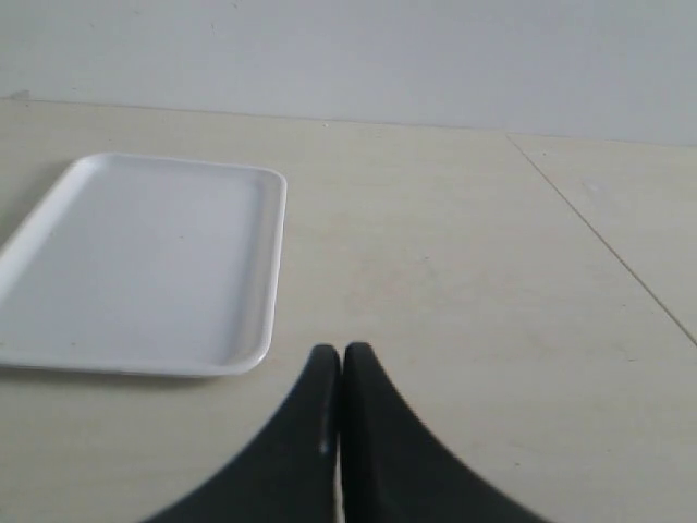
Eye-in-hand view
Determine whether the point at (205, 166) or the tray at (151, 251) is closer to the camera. tray at (151, 251)
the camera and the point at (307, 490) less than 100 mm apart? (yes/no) yes
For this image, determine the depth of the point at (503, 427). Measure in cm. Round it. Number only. 32
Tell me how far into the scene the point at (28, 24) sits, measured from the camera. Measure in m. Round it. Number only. 0.56
